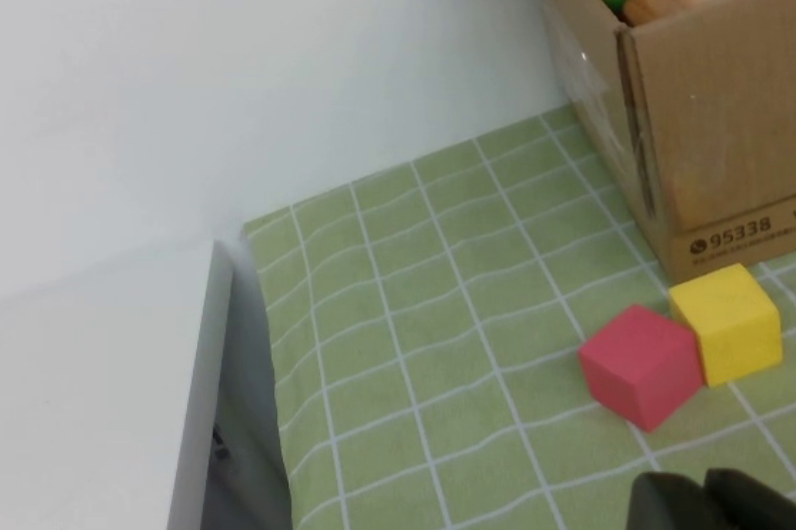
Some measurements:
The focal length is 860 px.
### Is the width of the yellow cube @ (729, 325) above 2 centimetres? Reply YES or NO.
YES.

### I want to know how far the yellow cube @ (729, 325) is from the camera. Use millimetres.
412 millimetres.

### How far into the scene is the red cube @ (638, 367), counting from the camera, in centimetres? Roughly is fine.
41 centimetres.

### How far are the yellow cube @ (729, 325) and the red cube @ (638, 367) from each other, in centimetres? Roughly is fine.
5 centimetres.

